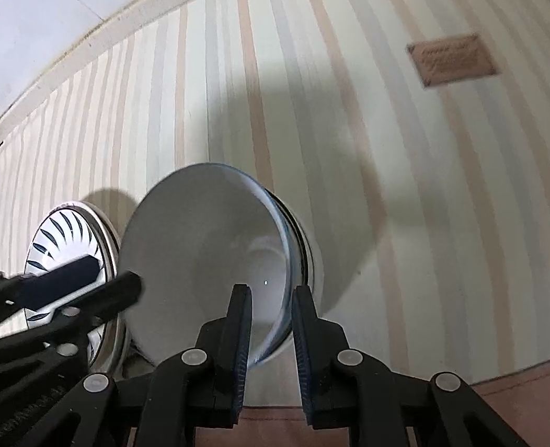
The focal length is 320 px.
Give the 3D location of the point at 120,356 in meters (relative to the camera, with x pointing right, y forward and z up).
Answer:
(-0.139, 0.251, -0.121)

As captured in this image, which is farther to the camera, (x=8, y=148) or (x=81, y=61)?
(x=8, y=148)

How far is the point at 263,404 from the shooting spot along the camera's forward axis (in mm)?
228

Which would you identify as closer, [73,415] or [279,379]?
[73,415]

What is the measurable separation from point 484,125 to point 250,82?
0.209 m

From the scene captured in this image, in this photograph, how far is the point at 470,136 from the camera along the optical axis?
205mm

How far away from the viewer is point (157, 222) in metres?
0.173

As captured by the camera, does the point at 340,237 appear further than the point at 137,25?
No

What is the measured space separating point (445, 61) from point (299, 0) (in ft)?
0.539

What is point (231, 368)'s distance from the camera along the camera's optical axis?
7.4 cm

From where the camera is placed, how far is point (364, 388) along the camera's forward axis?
6.5 centimetres

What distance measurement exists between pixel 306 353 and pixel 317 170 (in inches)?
7.17

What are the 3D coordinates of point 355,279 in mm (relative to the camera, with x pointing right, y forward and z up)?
(57, 222, -40)

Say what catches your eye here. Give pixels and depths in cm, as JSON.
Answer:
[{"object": "plate", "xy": [66, 237], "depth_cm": 31.0}, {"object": "bowl", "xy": [209, 255], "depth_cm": 18.4}]

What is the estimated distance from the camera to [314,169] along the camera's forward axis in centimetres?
24.7

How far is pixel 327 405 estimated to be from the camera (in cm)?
6.6

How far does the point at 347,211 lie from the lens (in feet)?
0.762

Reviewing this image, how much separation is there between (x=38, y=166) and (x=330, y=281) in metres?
0.477
